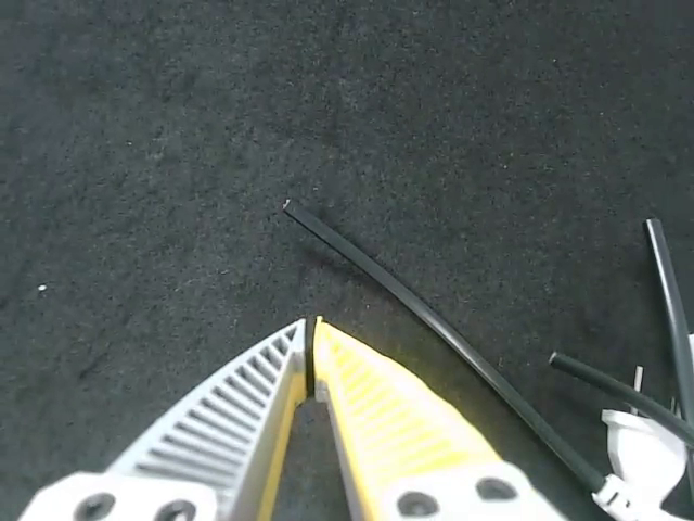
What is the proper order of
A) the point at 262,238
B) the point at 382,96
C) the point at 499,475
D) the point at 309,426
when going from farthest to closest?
1. the point at 382,96
2. the point at 262,238
3. the point at 309,426
4. the point at 499,475

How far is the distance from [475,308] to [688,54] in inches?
5.97

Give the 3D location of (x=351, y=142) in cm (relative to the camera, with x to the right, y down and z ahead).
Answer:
(0.7, -4.4, 19.4)

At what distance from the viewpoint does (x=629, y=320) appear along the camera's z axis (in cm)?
16.8

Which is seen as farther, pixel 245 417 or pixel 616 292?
pixel 616 292

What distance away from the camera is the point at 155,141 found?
195mm

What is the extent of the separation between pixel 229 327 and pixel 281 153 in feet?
0.230

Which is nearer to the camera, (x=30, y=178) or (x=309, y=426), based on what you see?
(x=309, y=426)

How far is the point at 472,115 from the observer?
198mm

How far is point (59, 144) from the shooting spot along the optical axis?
0.641ft

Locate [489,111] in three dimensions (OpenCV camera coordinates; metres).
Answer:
(0.062, -0.057, 0.199)

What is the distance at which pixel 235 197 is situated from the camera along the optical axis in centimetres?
18.5

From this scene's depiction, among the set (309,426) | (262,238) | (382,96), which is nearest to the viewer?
(309,426)

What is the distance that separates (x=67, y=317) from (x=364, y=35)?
6.39 inches

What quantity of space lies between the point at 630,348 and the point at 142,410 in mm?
160

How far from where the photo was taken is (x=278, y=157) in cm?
19.1

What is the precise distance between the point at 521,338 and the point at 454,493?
10.3 centimetres

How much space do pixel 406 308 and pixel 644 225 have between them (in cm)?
8.7

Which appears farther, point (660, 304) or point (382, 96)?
point (382, 96)

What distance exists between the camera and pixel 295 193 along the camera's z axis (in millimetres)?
186

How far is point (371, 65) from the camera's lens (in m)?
0.208

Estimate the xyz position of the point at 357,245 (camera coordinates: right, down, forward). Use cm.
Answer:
(0.8, -0.3, 17.8)

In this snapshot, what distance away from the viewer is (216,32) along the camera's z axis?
0.215 m
